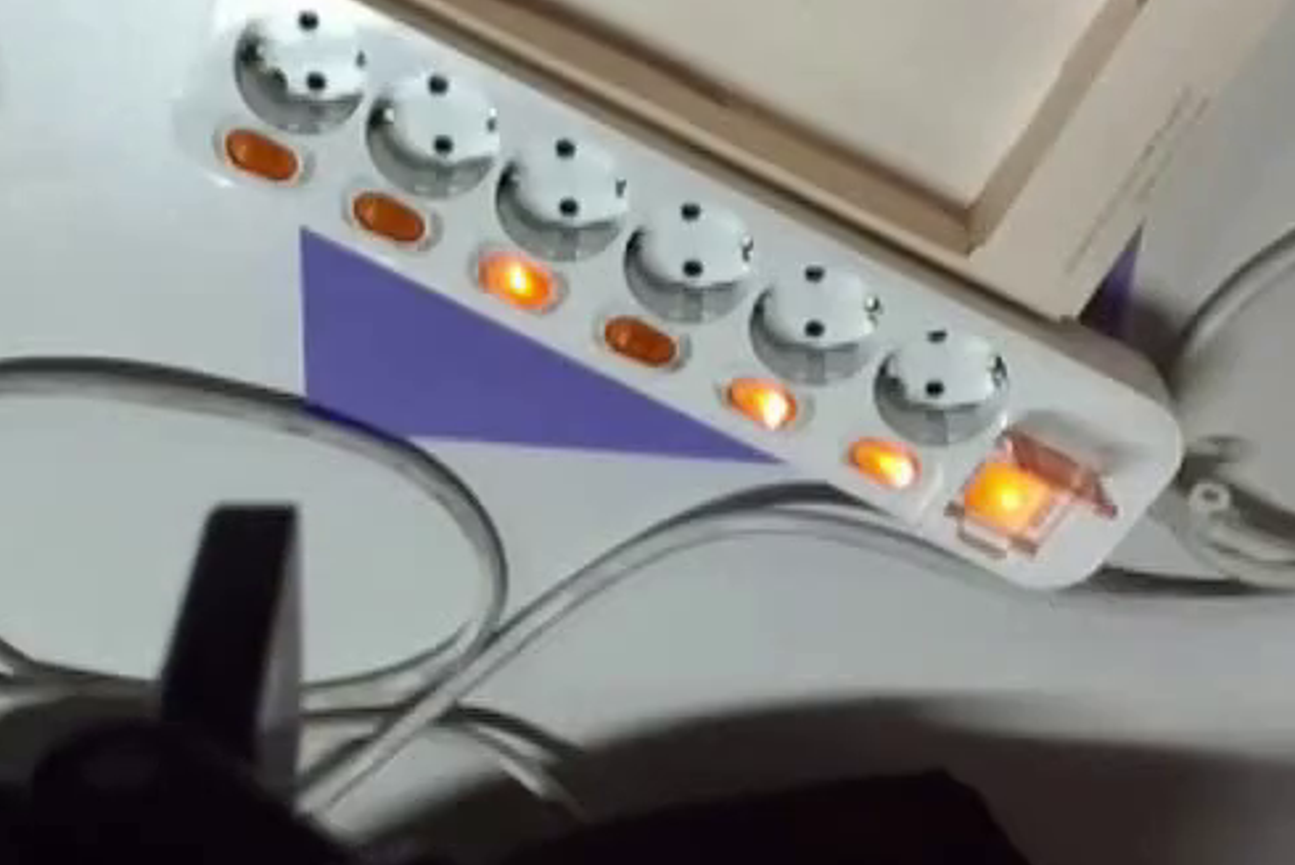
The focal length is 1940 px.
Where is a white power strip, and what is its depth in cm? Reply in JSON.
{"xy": [968, 413], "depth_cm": 58.5}
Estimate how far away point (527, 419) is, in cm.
64.3
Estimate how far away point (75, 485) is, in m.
0.678
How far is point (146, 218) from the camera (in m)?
0.628
